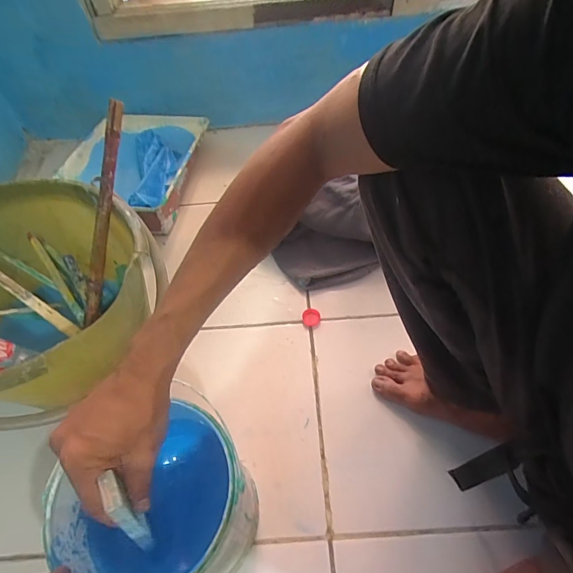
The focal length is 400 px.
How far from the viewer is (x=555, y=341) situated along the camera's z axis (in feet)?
0.94

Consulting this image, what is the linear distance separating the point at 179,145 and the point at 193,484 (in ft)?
2.47

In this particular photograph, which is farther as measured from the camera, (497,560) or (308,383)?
(308,383)

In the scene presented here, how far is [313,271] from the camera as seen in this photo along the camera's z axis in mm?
701

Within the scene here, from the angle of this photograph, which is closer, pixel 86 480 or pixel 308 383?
pixel 86 480

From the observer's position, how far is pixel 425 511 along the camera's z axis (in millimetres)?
502

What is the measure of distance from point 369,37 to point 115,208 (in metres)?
0.73

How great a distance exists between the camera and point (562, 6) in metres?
0.21

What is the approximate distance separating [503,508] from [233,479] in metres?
0.35

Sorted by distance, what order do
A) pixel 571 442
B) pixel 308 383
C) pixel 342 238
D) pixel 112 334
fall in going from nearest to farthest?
1. pixel 571 442
2. pixel 112 334
3. pixel 308 383
4. pixel 342 238

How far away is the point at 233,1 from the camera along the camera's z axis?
2.676 ft

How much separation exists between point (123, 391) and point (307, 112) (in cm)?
27.8

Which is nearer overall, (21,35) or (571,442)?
(571,442)

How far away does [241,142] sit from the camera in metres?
0.96

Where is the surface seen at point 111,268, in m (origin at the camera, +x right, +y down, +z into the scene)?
(-0.279, -0.029, 0.638)

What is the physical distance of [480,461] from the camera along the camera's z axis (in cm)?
41.0

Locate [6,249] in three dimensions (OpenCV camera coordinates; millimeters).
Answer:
(-431, -57, 616)

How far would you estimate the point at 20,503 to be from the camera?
53.8 centimetres

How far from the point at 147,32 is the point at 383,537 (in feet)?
3.31

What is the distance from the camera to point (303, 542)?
1.620 feet

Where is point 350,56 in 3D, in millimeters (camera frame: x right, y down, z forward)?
(155, -552, 962)

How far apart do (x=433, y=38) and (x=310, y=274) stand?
0.46 metres

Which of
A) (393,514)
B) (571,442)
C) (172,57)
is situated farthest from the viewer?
(172,57)
